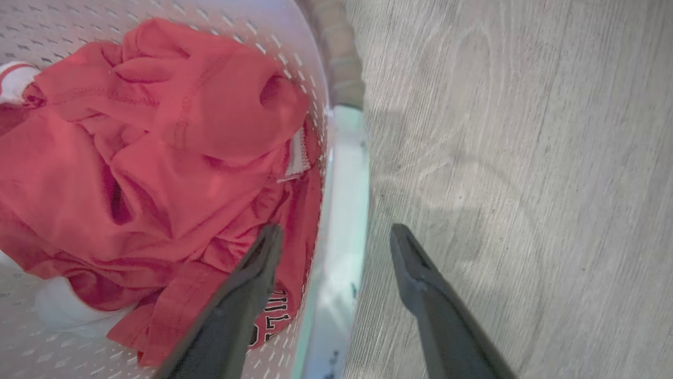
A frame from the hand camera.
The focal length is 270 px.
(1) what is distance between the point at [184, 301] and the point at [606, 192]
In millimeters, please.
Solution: 344mm
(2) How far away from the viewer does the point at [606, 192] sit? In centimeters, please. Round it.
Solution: 23cm
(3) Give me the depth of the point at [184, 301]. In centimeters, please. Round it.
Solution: 18cm
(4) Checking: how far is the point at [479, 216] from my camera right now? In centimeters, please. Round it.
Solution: 23cm
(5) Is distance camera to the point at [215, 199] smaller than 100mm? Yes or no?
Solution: No
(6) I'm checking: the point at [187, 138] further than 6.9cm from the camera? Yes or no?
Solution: Yes
